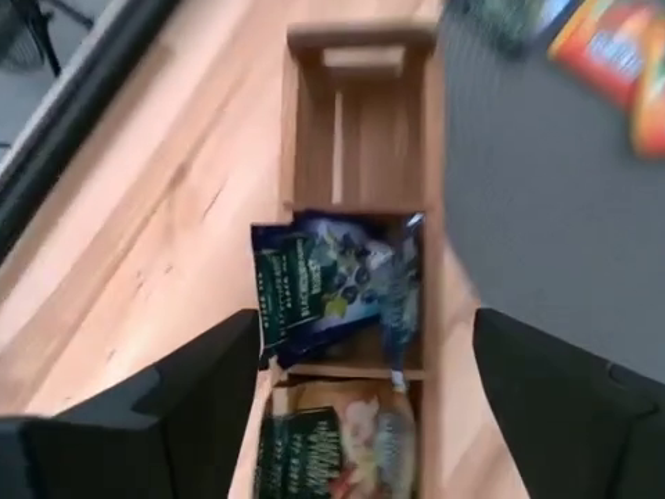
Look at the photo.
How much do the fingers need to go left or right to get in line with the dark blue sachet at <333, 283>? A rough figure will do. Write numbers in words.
Left nine millimetres.
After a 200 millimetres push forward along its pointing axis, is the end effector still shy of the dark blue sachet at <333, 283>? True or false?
False.
